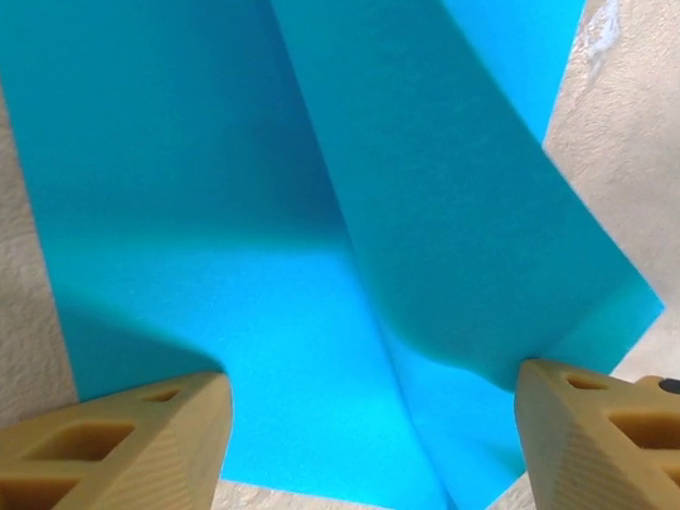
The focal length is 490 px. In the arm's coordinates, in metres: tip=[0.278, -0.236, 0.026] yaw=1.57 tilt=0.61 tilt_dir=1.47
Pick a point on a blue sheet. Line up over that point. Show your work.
Blue sheet: pixel (194, 236)
Going straight down, the gripper lands at: (335, 348)
Gap right in the image ≈ -0.023 m
Gap up in the image ≈ 0.035 m
Image right, in the arm's axes = (cos(yaw), sin(yaw)) = (cos(1.57), sin(1.57)) = (0.001, 1.000)
Image up, in the arm's axes = (-sin(yaw), cos(yaw)) = (-1.000, 0.001)
Move = gap right * image right + gap up * image up = -0.023 * (0.001, 1.000) + 0.035 * (-1.000, 0.001) = (-0.035, -0.023) m
Target = tip + move = (0.278, -0.236) + (-0.035, -0.023) = (0.243, -0.259) m
Length of the move = sqrt((-0.035)^2 + (-0.023)^2) = 0.042 m
Lined up already (within 0.02 m)? 0.042 >= 0.02, so no
